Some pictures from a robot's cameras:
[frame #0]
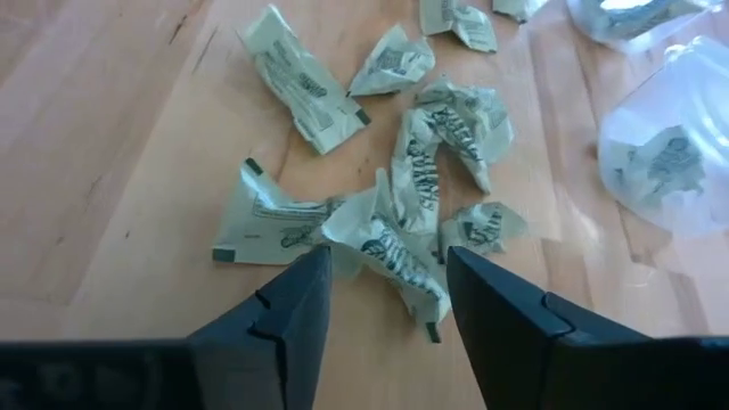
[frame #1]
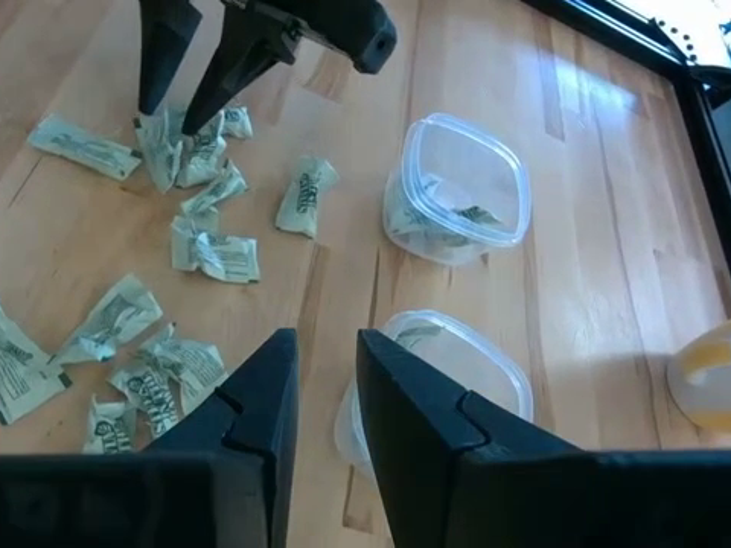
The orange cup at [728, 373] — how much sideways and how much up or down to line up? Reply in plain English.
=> Pointing the fingers straight at the orange cup at [728, 373] calls for a shift of 26.7cm to the right and 11.5cm down.
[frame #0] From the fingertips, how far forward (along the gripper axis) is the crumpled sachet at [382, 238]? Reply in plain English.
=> The forward offset of the crumpled sachet at [382, 238] from the gripper's fingertips along the gripper's axis is 1.3cm.
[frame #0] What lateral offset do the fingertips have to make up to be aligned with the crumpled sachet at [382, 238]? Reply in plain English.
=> The left/right displacement of the crumpled sachet at [382, 238] relative to the tool tip is 0.4cm to the left.
